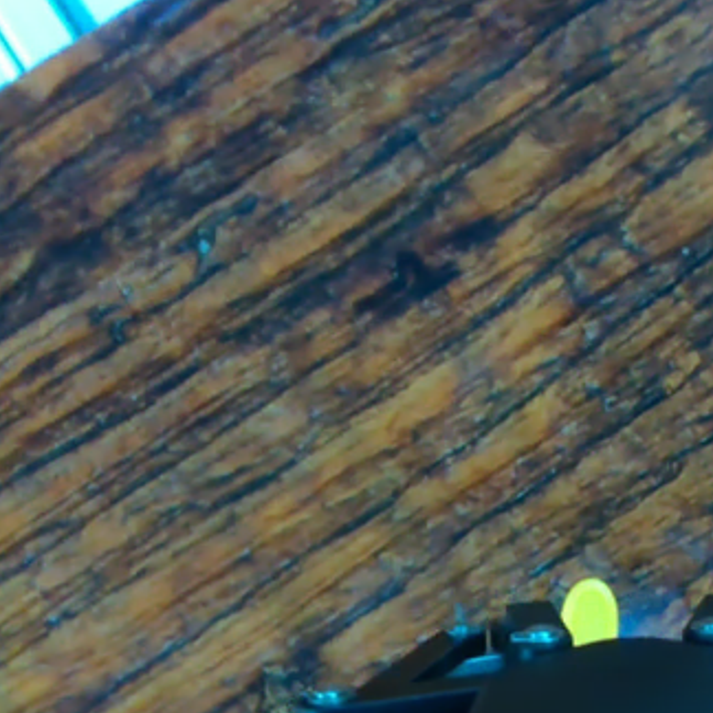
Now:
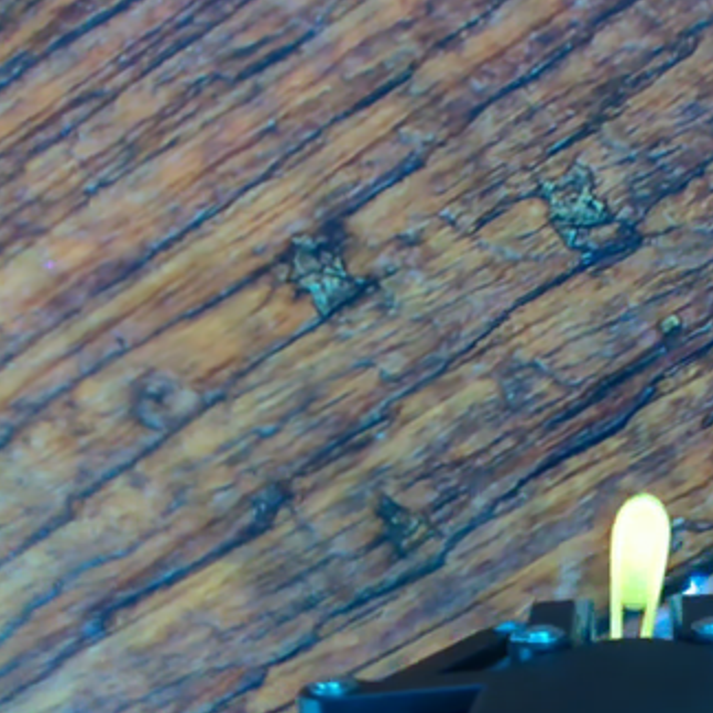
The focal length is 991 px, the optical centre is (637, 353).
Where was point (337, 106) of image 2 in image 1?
[316, 534]
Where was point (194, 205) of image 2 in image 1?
[162, 636]
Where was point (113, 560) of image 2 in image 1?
out of view
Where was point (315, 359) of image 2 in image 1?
out of view
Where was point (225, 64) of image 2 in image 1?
[200, 494]
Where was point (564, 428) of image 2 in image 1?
out of view
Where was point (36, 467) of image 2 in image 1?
out of view
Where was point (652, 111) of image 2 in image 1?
[635, 533]
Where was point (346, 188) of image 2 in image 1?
[322, 615]
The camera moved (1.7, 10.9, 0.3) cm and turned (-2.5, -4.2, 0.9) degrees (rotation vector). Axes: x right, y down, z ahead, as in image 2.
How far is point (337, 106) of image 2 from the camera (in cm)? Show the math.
Match in image 1: (316, 534)
Lens distortion: small
With the camera's turn undone = (316, 534) rotated by (2.5, 4.2, -0.9) degrees = (399, 491)
Parallax in y = 491 − 106 = 385 px
Pixels from centre = 491 − 353 = 138 px
Depth = (focal length × move down − pixels from centre × move ahead) / parallax = (991 × 10.9 − 138 × 0.3) / 385 = (10801.9 − 41.4) / 385 = 10760.5 / 385 = 27.9 cm
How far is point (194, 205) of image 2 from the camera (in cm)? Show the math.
Match in image 1: (162, 636)
Lens distortion: small
With the camera's turn undone = (162, 636) rotated by (2.5, 4.2, -0.9) degrees = (257, 588)
Parallax in y = 588 − 205 = 383 px
Pixels from centre = 588 − 353 = 235 px
Depth = (focal length × move down − pixels from centre × move ahead) / parallax = (991 × 10.9 − 235 × 0.3) / 383 = (10801.9 − 70.5) / 383 = 10731.4 / 383 = 28.0 cm
